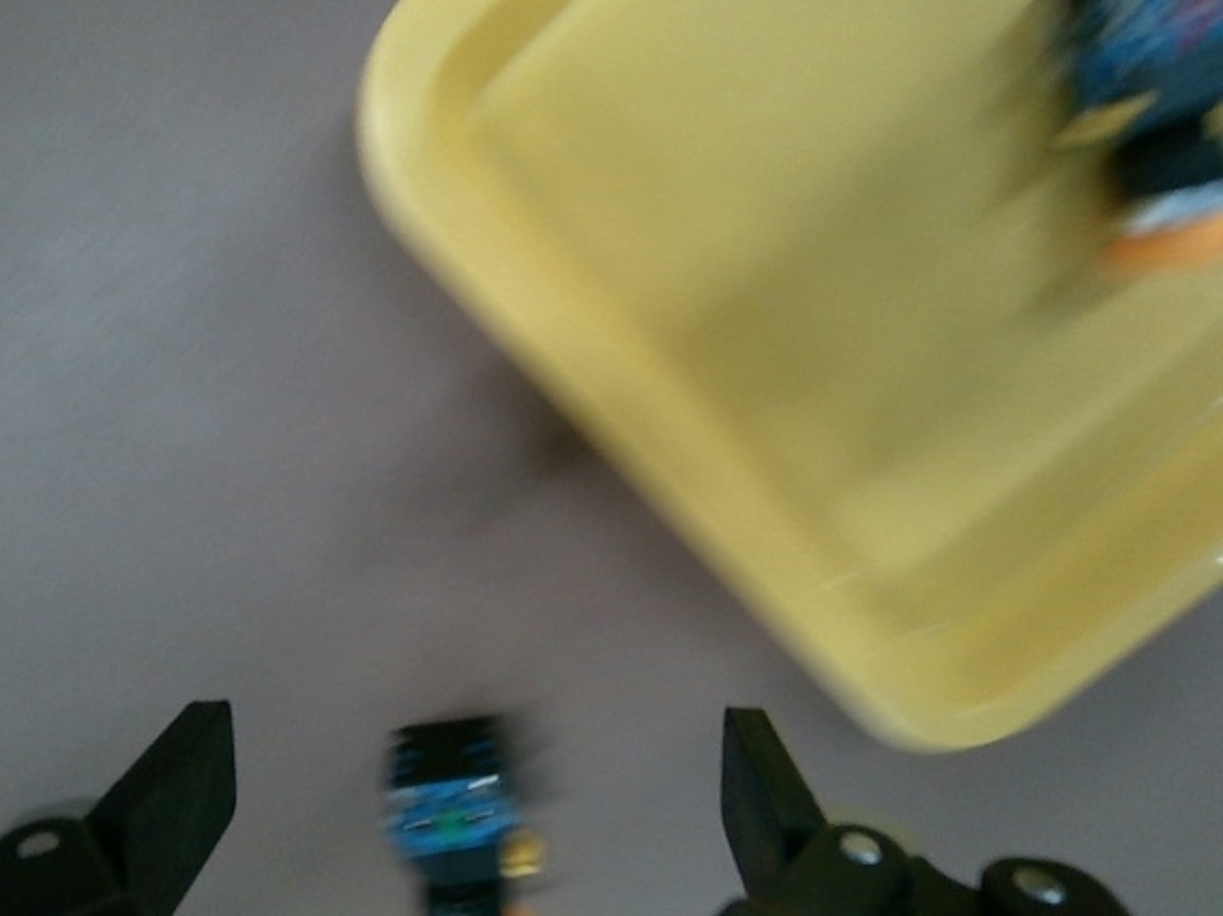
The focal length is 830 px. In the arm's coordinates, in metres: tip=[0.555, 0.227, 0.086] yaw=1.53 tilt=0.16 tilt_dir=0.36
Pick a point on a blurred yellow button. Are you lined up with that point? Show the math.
Blurred yellow button: pixel (1097, 125)
Where the gripper would land: (484, 549)
Offset right in the image ~ 0.155 m
Offset up in the image ~ 0.117 m
Image right, in the arm's axes = (cos(yaw), sin(yaw)) = (cos(1.53), sin(1.53)) = (0.041, 0.999)
Image up, in the arm's axes = (-sin(yaw), cos(yaw)) = (-0.999, 0.041)
Move = offset right * image right + offset up * image up = 0.155 * (0.041, 0.999) + 0.117 * (-0.999, 0.041) = (-0.111, 0.160) m
New position = tip + move = (0.555, 0.227) + (-0.111, 0.160) = (0.444, 0.387) m
Length of the move = sqrt((-0.111)**2 + 0.160**2) = 0.195 m
Lined up (within 0.02 m)? 0.195 >= 0.02, so no
